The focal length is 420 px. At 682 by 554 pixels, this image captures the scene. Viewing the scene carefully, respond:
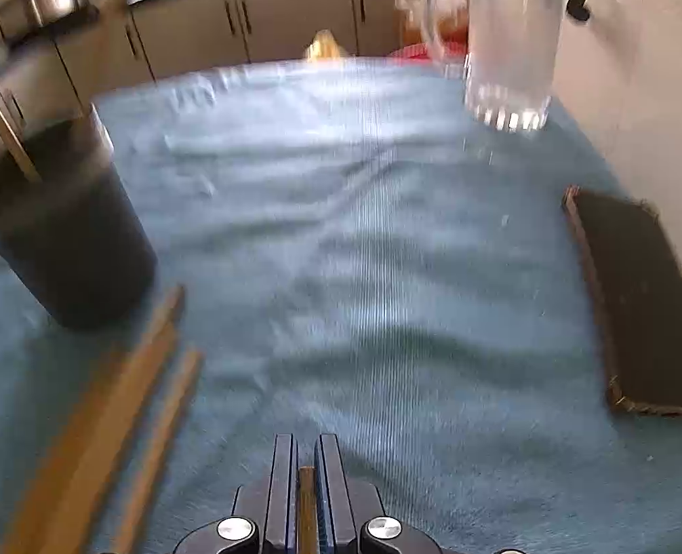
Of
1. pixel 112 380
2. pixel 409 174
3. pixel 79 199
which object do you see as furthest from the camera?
pixel 409 174

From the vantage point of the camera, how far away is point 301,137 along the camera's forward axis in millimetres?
318

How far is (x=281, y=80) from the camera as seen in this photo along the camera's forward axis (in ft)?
1.358

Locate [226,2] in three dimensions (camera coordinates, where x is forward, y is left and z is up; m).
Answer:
(1.106, 0.335, 0.913)

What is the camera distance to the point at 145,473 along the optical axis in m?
0.146

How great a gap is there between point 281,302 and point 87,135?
4.90 inches

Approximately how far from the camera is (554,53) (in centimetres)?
28.4

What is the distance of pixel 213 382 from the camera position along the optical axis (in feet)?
0.585

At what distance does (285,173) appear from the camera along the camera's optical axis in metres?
0.284

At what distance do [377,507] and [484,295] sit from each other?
0.145 metres

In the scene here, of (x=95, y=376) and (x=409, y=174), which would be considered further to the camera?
(x=409, y=174)

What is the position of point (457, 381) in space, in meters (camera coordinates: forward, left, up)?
(0.173, -0.052, -0.044)

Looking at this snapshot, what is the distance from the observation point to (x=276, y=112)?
0.355m

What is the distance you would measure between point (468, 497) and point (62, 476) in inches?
6.99

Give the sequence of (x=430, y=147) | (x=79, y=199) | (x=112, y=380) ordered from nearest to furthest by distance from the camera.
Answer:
(x=79, y=199)
(x=112, y=380)
(x=430, y=147)

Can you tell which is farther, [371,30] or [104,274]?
[371,30]

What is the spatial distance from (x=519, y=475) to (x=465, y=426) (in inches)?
1.25

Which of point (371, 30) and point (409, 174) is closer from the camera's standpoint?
point (409, 174)

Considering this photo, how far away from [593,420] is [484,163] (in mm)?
195

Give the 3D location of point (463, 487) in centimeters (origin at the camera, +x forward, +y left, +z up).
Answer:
(14.2, -5.0, -7.9)

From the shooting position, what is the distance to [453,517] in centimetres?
13.4

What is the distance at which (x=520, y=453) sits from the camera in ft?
0.489

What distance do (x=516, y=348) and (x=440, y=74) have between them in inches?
13.50
